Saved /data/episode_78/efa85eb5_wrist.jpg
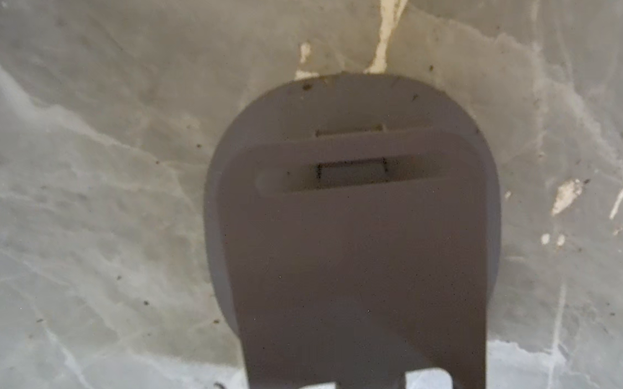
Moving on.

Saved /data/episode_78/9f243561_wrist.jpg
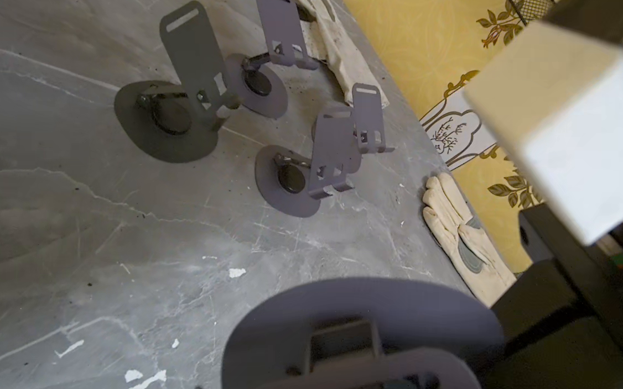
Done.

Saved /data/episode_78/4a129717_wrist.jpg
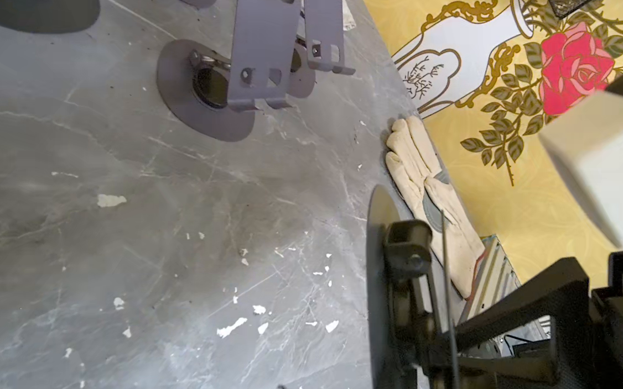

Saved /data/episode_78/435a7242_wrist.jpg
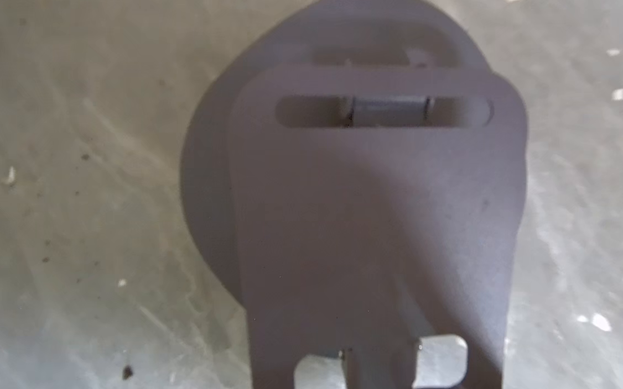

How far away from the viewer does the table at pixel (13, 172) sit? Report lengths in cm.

11.2

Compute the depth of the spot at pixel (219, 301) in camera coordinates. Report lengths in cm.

11.6

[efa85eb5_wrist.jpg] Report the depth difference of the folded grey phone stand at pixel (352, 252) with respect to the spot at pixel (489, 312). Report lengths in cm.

-2.1

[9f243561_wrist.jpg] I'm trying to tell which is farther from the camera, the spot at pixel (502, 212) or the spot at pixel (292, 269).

spot at pixel (502, 212)

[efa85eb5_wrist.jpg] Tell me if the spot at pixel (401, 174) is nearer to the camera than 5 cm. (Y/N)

N

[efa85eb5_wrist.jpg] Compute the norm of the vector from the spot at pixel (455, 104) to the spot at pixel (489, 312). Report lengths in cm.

5.8

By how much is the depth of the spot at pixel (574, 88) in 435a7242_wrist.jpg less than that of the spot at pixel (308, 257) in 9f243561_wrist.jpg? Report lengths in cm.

26.8

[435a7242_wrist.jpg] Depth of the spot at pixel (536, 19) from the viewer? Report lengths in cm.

11.9

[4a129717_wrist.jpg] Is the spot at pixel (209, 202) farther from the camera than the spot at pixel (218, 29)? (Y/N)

N

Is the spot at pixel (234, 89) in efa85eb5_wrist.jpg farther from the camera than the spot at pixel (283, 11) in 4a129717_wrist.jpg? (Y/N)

N

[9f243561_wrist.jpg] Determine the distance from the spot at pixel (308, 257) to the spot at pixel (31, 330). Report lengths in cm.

21.5

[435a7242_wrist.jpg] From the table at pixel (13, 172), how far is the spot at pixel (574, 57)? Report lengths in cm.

17.6

